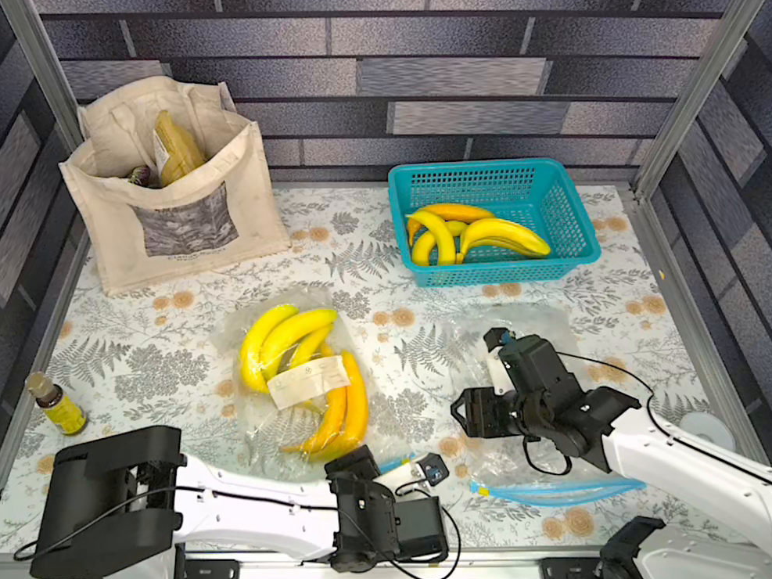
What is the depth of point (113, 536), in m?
0.420
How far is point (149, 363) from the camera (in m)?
0.973
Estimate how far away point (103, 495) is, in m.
0.465
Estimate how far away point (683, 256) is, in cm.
113.4
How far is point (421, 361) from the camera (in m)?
0.975
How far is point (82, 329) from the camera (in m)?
1.015
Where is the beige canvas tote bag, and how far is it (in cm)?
(228, 211), 98.7 cm
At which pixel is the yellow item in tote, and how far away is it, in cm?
(184, 152), 95.7 cm
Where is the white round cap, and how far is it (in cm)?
(705, 425), 84.4 cm
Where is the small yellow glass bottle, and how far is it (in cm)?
(65, 411), 84.0 cm
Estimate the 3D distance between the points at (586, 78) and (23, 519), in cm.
119.1
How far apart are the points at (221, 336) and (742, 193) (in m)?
0.912
